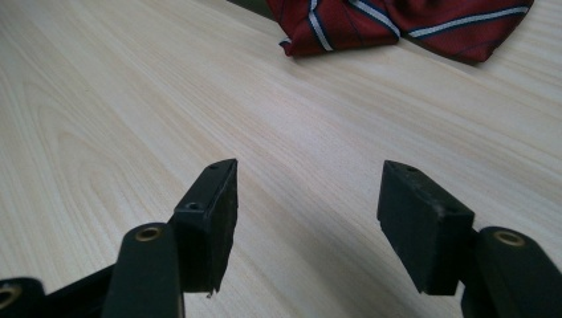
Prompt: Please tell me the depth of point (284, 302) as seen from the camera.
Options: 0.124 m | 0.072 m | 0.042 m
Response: 0.124 m

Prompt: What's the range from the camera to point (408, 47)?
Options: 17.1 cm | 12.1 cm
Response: 17.1 cm

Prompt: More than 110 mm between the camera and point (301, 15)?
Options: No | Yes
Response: Yes

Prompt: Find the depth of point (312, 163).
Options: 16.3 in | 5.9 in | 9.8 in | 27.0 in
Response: 5.9 in

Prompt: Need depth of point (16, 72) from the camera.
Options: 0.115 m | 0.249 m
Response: 0.249 m

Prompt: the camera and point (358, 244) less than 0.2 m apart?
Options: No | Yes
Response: Yes

